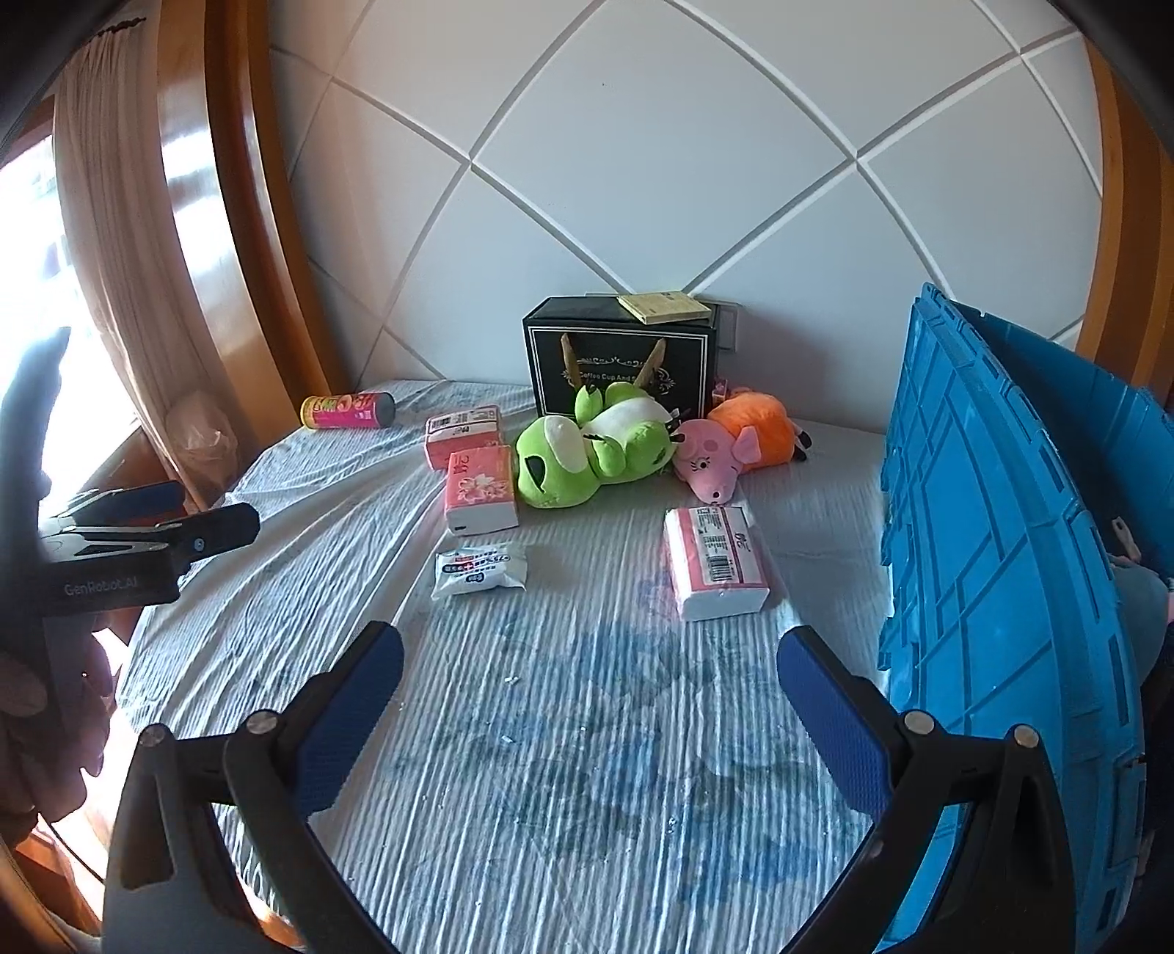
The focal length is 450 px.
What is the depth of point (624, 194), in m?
0.56
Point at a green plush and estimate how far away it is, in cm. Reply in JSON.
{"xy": [617, 439], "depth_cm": 53.1}
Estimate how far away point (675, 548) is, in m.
0.47
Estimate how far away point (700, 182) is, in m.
0.52
